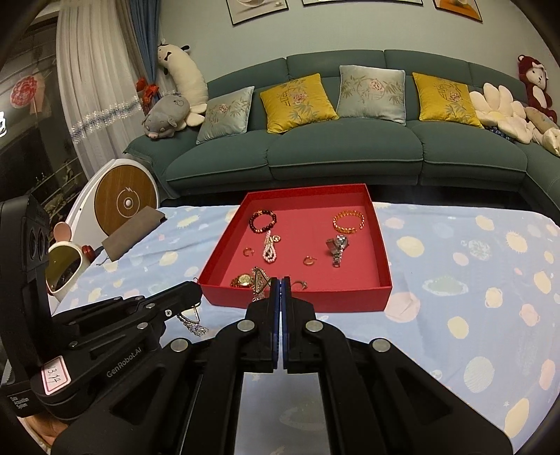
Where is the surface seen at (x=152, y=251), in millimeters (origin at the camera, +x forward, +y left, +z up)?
(430, 292, -56)

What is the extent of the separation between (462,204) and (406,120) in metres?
0.573

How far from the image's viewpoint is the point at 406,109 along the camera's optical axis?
3.189 feet

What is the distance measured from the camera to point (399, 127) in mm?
841

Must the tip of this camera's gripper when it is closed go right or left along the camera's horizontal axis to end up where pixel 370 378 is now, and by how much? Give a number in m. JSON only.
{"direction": "right", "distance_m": 0.031}

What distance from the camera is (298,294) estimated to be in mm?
227

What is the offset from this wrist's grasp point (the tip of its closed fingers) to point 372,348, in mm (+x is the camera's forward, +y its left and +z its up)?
(-66, -32, -7)

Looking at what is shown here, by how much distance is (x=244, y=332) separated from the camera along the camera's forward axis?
7.4 cm

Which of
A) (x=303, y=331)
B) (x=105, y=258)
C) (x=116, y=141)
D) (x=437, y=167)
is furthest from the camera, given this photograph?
(x=116, y=141)

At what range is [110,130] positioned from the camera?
1102mm

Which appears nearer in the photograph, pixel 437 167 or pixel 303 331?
pixel 303 331

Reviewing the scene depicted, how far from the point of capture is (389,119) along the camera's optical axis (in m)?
0.971

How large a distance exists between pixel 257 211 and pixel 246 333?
39.2 centimetres

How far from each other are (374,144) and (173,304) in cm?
90.4

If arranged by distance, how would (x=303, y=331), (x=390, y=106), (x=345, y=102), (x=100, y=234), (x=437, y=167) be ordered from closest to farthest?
(x=303, y=331) → (x=437, y=167) → (x=100, y=234) → (x=390, y=106) → (x=345, y=102)

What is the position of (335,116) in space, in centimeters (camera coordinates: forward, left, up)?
(109.4, -31.8, 63.4)

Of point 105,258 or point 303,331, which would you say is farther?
point 105,258

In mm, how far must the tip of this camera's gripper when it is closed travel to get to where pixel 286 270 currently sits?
189

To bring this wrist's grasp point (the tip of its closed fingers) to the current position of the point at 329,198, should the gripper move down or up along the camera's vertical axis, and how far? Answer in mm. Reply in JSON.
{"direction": "up", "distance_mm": 91}

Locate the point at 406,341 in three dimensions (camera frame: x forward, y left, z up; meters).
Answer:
(0.185, -0.141, -0.127)

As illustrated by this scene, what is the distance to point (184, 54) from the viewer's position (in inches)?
51.83

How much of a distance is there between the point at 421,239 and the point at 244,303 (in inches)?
11.42

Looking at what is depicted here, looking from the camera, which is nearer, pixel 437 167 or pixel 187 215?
pixel 187 215

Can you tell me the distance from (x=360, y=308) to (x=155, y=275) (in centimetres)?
36.2

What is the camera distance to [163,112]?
1099 mm

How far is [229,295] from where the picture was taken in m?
0.256

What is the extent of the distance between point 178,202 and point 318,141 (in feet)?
3.750
